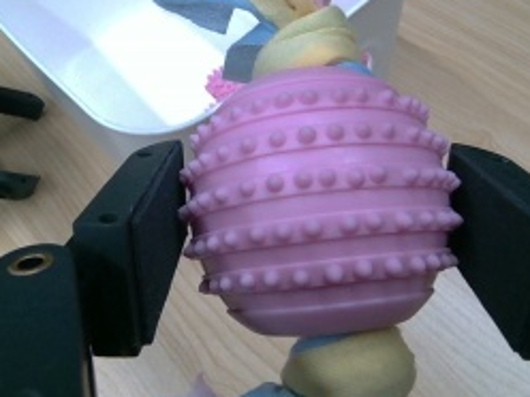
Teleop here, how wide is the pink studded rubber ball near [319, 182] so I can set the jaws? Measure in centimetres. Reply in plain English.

From the image, the width of the pink studded rubber ball near [319, 182] is estimated at 5.0 centimetres.

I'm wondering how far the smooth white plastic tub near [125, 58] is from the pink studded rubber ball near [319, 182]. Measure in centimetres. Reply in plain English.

In the real scene, the pink studded rubber ball near [319, 182] and the smooth white plastic tub near [125, 58] are separated by 36.4 centimetres, point to point.

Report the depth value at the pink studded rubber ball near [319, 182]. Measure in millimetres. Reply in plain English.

The pink studded rubber ball near [319, 182] is at a depth of 74 millimetres.

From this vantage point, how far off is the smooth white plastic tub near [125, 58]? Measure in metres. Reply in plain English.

The smooth white plastic tub near [125, 58] is at a depth of 0.399 metres.

